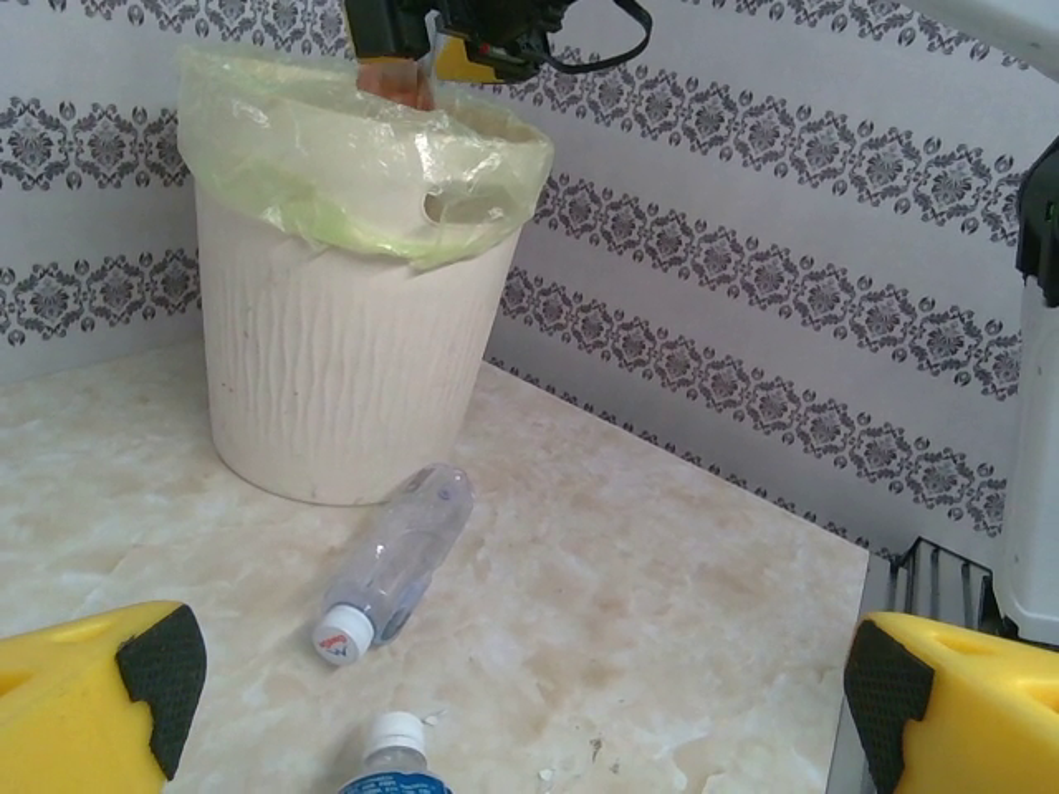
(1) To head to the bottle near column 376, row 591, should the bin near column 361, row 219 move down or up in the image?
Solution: down
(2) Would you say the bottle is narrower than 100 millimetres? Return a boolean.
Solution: true
